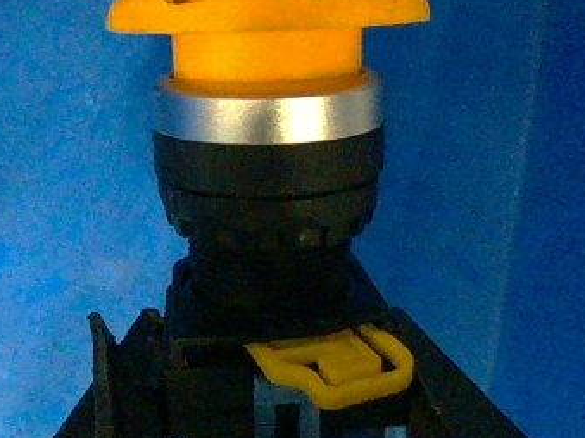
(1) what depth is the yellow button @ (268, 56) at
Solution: 0.077 metres.
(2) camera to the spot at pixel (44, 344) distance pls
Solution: 0.219 metres.
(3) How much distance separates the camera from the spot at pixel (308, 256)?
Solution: 0.085 metres.
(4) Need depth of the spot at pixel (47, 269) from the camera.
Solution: 0.223 metres.
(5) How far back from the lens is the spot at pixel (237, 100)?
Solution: 0.076 metres.
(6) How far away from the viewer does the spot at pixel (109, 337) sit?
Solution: 0.087 metres.
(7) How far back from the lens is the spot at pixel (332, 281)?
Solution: 0.089 metres.
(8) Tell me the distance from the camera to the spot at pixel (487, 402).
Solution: 0.083 metres.
